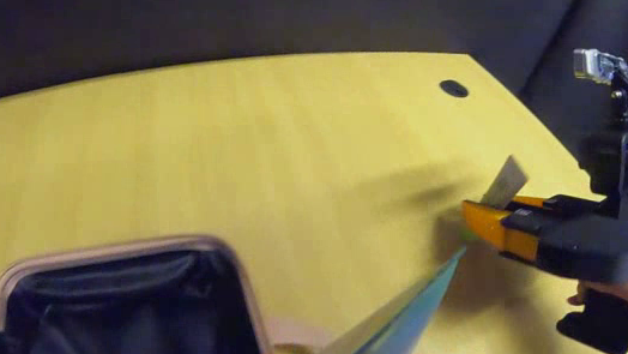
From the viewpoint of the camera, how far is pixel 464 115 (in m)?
0.604

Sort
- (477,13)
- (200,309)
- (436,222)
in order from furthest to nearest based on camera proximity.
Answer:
(477,13) > (436,222) > (200,309)

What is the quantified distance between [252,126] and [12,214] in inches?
13.35

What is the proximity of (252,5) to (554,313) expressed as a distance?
0.616 meters

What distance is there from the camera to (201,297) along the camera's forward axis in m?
0.323

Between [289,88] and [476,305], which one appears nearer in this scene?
[476,305]

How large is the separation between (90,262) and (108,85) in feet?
1.203

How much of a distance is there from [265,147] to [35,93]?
405mm

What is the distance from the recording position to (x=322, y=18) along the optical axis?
554mm

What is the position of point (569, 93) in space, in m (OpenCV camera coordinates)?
(0.643, -0.250, 0.793)

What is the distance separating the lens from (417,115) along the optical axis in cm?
57.2

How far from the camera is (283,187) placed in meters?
0.444

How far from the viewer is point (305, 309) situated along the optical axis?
343 mm

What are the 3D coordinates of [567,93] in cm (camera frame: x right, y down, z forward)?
(63.9, -25.1, 79.8)

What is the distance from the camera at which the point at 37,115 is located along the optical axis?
46.2 cm

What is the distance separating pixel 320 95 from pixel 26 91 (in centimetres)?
47.7

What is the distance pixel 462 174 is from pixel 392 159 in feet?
0.337

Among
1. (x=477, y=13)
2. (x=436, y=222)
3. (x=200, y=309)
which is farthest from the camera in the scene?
(x=477, y=13)

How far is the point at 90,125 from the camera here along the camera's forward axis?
1.536 feet

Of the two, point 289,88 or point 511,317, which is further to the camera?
point 289,88

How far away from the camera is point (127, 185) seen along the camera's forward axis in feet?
1.372

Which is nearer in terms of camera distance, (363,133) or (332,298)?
(332,298)

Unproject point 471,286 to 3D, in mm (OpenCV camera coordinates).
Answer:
(176, 136, 385)
